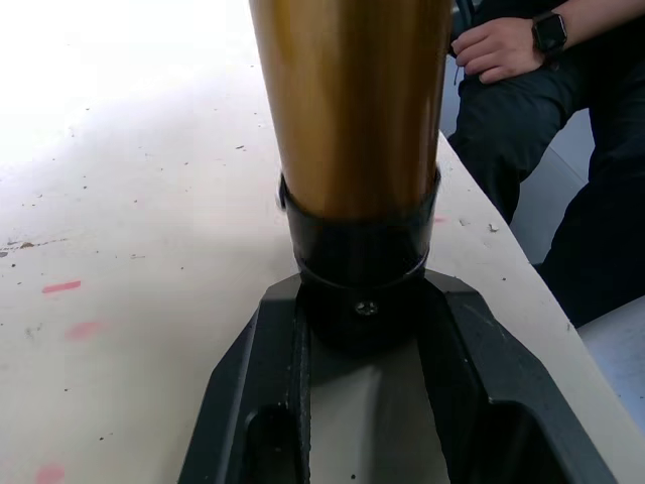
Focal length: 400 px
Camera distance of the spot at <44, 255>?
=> 125 millimetres
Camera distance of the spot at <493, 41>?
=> 631 millimetres
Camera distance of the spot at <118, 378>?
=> 94 millimetres
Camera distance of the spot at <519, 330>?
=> 97 millimetres
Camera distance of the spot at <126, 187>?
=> 145 millimetres
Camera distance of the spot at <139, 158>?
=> 157 millimetres
